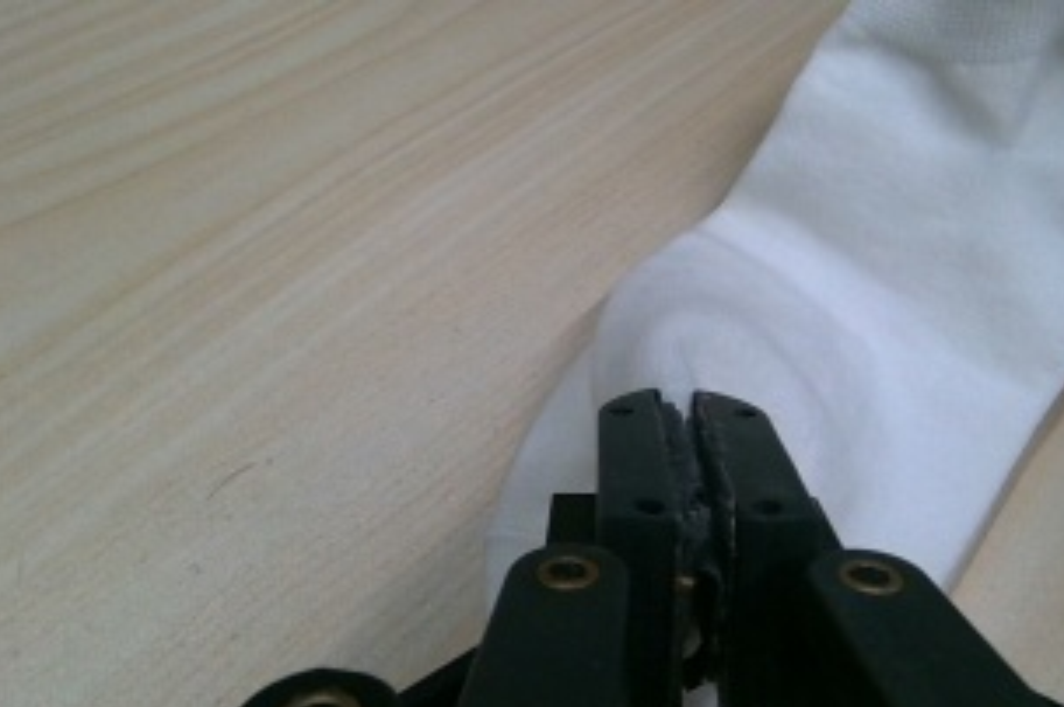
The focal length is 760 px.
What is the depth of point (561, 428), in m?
0.139
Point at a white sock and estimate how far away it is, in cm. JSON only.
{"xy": [964, 204], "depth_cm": 15.9}
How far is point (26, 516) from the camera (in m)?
0.121
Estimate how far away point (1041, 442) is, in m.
0.161
